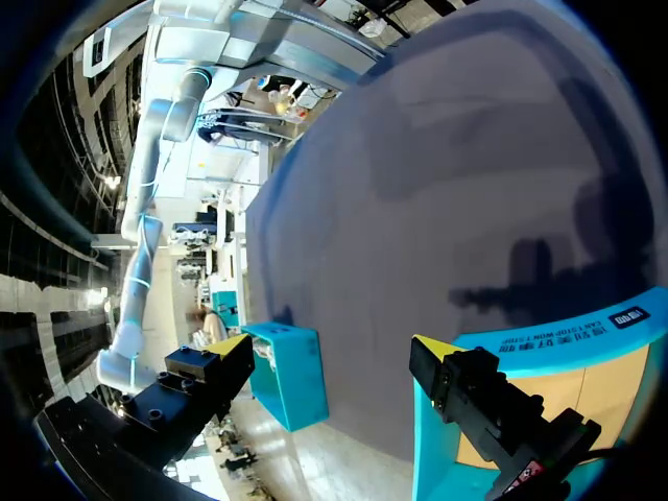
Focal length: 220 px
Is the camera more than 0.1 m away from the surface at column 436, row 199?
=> yep
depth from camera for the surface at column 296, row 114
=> approx. 2.22 m
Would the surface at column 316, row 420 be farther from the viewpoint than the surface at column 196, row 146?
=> nope
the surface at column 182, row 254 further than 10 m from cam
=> nope
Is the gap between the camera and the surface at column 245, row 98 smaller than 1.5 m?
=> nope
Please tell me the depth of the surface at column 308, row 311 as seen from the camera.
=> approx. 0.64 m
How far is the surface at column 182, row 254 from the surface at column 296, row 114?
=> approx. 5.59 m
